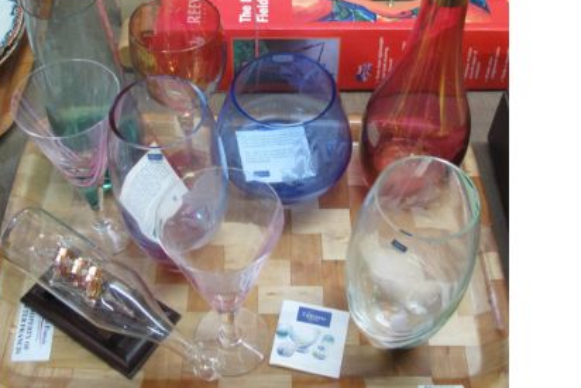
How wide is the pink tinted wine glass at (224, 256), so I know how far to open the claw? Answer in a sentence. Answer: My estimate is 3.7 inches.
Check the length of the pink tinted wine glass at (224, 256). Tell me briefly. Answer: close to 7.8 inches
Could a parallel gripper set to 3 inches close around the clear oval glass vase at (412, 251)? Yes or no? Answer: No.
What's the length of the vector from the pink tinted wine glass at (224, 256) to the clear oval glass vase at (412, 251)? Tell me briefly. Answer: About 7.4 inches.
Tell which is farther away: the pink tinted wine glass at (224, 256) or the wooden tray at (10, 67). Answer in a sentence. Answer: I'd go with the wooden tray.
